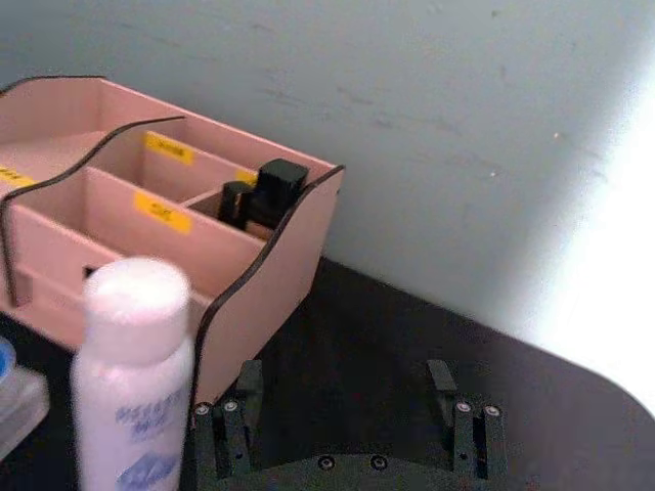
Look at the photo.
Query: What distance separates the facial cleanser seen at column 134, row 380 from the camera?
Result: 14.4 cm
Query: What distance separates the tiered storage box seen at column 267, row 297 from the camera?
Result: 29.0 cm
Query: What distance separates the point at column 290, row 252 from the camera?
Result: 29.8 cm
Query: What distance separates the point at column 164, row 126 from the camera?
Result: 36.1 cm
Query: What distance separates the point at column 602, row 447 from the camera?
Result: 33.2 cm
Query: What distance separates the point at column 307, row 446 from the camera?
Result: 26.3 cm
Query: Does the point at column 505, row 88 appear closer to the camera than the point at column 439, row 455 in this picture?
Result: no
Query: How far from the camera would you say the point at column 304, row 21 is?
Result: 40.4 cm
